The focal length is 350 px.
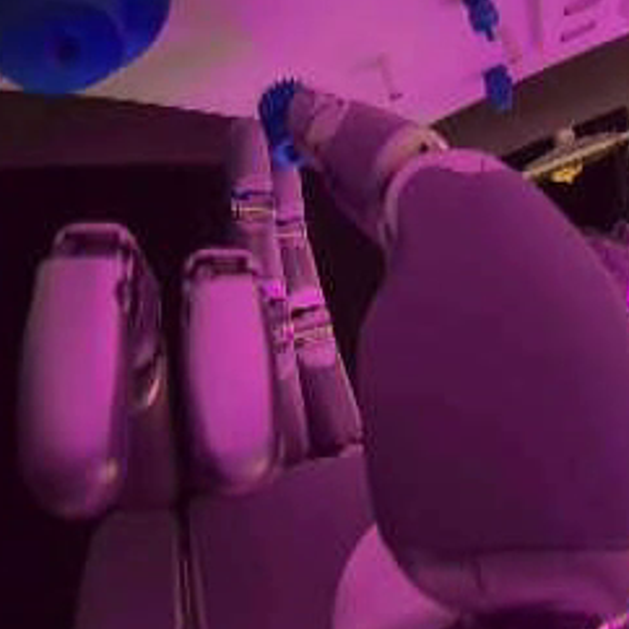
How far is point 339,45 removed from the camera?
5.56 inches

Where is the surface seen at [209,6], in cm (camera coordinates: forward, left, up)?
(9.7, 3.9, 8.1)

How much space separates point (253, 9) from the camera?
105 millimetres

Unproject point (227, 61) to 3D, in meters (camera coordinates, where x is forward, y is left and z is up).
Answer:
(0.130, 0.039, 0.084)

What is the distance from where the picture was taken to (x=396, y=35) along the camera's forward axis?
14.2cm

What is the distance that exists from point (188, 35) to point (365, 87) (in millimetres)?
115

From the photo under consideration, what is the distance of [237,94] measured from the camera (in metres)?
0.160

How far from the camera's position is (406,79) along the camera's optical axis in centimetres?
19.1

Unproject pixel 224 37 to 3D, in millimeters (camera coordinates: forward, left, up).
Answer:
(115, 37, 83)

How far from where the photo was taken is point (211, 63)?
0.129m

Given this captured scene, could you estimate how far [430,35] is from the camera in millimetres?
147

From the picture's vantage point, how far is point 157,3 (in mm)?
72

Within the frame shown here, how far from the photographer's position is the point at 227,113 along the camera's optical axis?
0.176 meters
